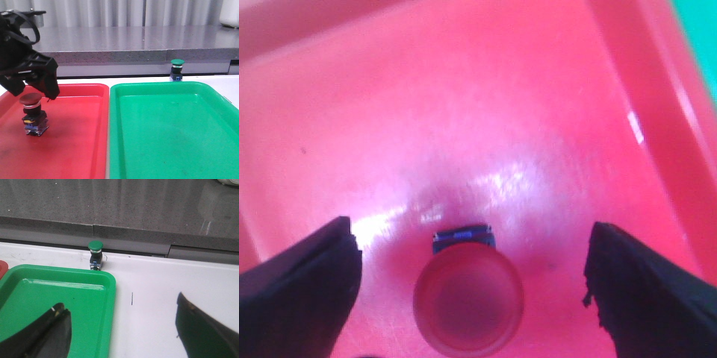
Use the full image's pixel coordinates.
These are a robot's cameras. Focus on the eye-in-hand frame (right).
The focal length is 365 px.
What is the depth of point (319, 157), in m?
0.200
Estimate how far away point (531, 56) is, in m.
0.212
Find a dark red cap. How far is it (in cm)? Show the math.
Pixel: (468, 298)
Endpoints: (414, 300), (523, 300)
Span in pixels = 523 - 414 = 109 px
Actual span: about 3.7 cm
Depth = focal length * actual span / span in pixels = 365 * 3.7 / 109 = 12.4 cm
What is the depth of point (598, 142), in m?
0.208
